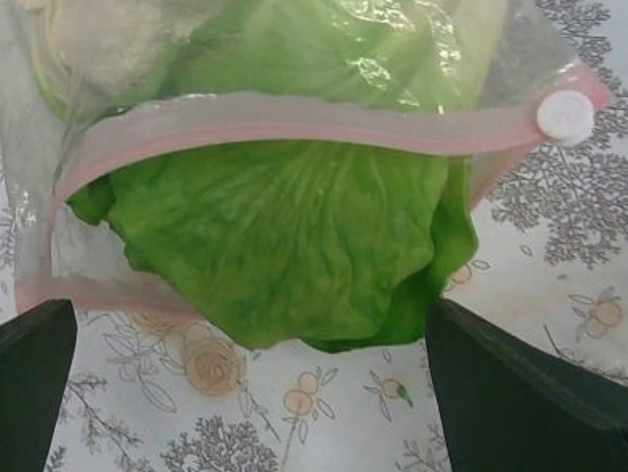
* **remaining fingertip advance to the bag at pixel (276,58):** 0.08 metres
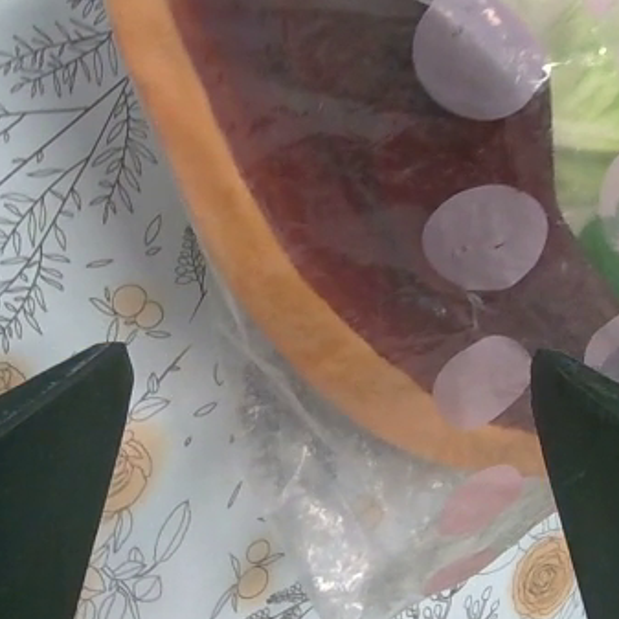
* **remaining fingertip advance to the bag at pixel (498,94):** 0.03 metres
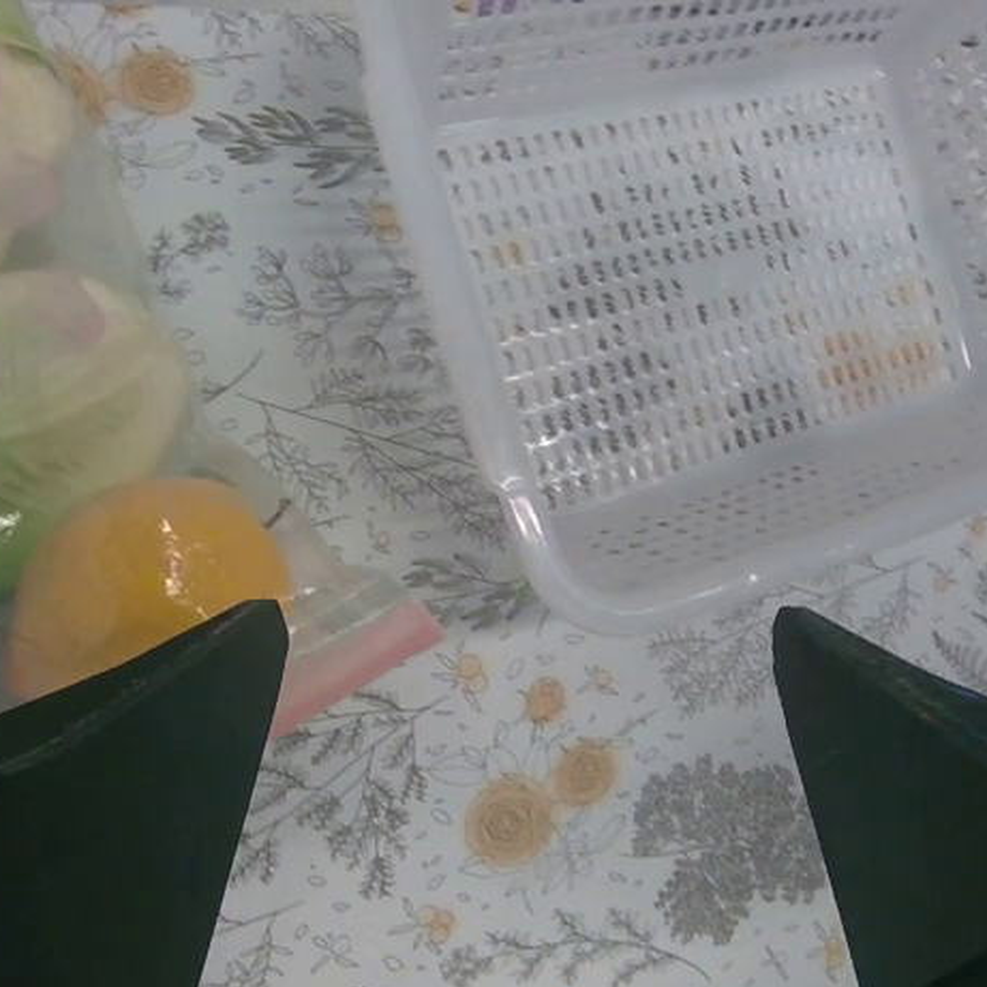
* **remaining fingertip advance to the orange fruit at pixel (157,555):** 0.06 metres
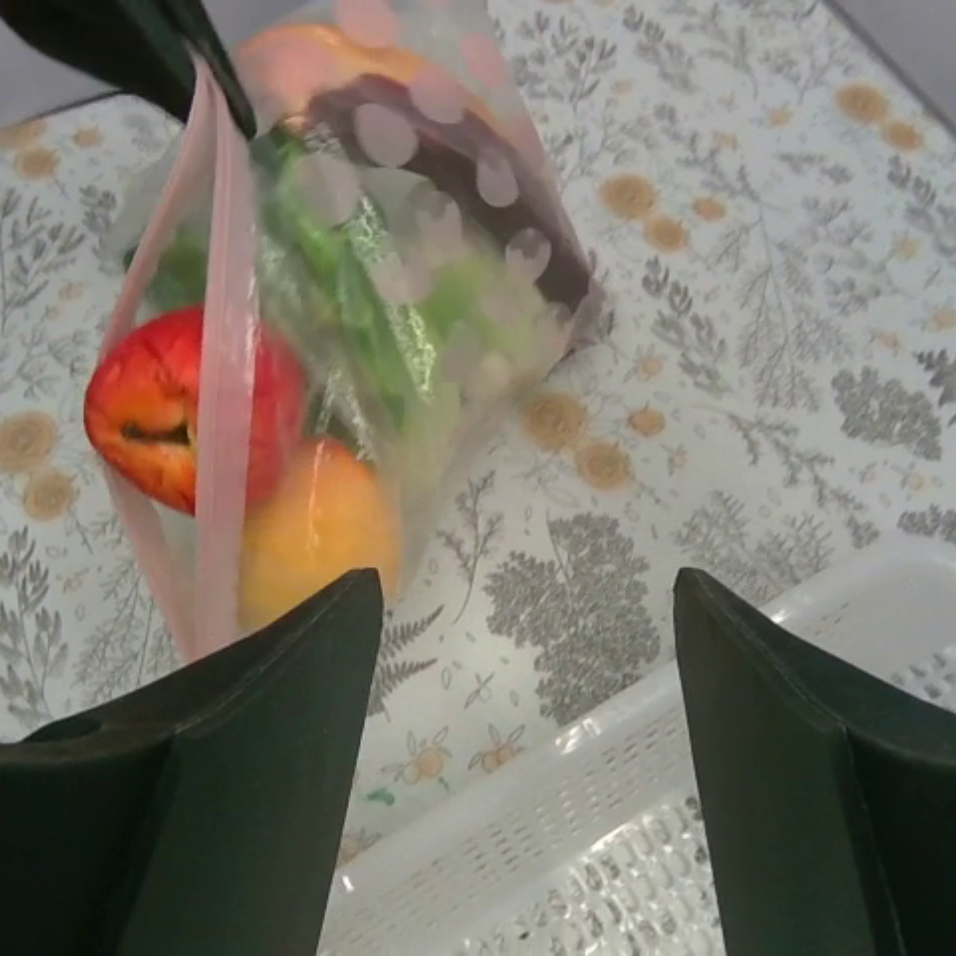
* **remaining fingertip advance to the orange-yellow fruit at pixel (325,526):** 0.08 metres
